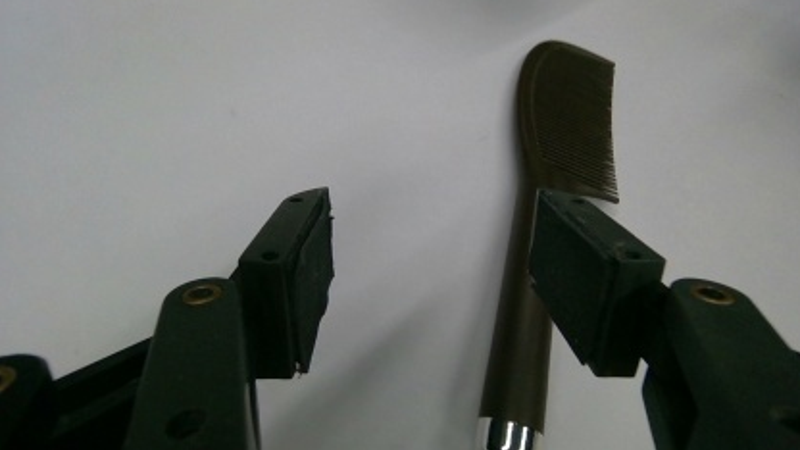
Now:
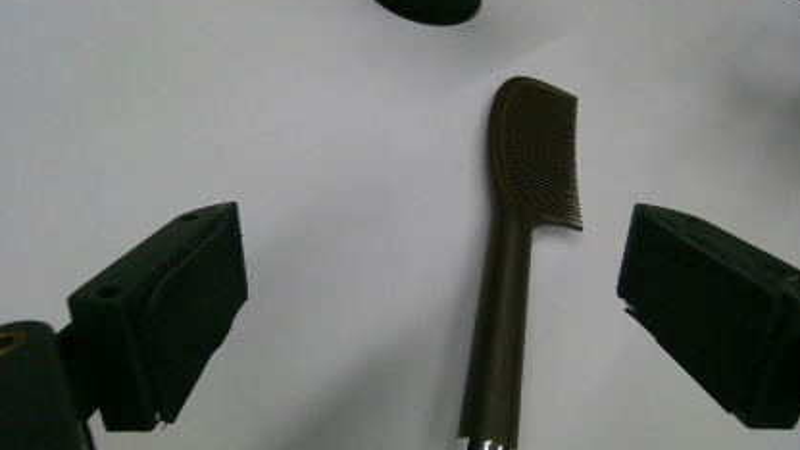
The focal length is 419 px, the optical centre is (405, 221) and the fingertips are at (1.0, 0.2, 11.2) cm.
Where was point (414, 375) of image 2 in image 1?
[434, 351]
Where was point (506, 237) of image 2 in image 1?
[532, 207]
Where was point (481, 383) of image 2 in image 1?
[505, 360]
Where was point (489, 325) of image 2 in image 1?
[515, 299]
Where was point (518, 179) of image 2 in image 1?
[550, 148]
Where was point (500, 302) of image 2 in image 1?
[528, 275]
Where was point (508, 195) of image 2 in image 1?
[538, 164]
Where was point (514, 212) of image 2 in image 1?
[544, 181]
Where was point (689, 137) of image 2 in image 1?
[737, 105]
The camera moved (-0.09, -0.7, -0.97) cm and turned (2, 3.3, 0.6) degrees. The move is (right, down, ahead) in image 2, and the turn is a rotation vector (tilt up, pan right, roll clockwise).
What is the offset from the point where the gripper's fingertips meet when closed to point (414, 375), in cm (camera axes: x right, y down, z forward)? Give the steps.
In image 1: (434, 351)
Lens distortion: small
Without the rotation = (434, 351) rotated by (-2, -3.3, -0.6) degrees = (411, 367)
Shift in y = 367 - 375 = -8 px, too small to triangulate
Estimated depth: about 15.3 cm
Right of the camera = (x - centre x) * depth / focal length = (414 - 405) * 15.3 / 419 = 0.3 cm
Down from the camera = (y - centre y) * depth / focal length = (375 - 221) * 15.3 / 419 = 5.6 cm
Offset = (right, down, depth) - fingertips = (0.3, 5.6, 15.3) - (1.0, 0.2, 11.2) = (-0.7, 5.4, 4.1) cm
Between the fingers? no
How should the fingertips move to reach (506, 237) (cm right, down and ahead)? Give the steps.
In image 1: (532, 207)
Lens distortion: small
Without the rotation = (532, 207) rotated by (-2, -3.3, -0.6) degrees = (506, 221)
Shift in y = 221 - 237 = -16 px
Pixels from centre = 221 - 221 = 0 px
Depth = (focal length * move down - pixels from centre * move ahead) / shift = (419 * (-0.7) - 0 * (-0.97)) / (-16) = (-293.3 - 0) / (-16) = -293.3 / (-16) = 18.3 cm
Right of the camera = (x - centre x) * depth / focal length = (506 - 405) * 18.3 / 419 = 4.4 cm
Down from the camera = (y - centre y) * depth / focal length = (237 - 221) * 18.3 / 419 = 0.7 cm
Offset = (right, down, depth) - fingertips = (4.4, 0.7, 18.3) - (1.0, 0.2, 11.2) = (3.4, 0.5, 7.1) cm
Between the fingers? no
